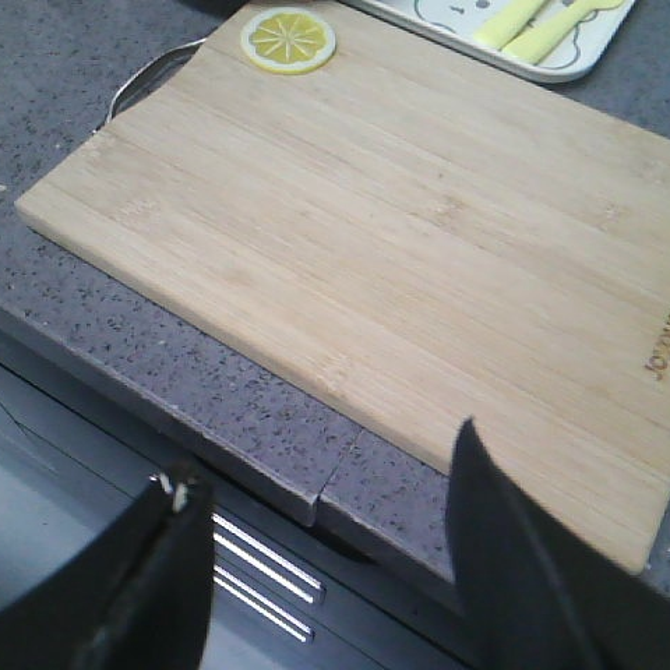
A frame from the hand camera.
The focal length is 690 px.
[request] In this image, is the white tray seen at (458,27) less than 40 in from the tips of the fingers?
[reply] Yes.
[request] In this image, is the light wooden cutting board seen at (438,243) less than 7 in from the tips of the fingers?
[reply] No.
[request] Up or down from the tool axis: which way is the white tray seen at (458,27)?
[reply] Up.
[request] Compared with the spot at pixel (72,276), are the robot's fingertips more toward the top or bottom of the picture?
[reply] Bottom.
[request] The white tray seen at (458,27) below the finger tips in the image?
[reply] No.
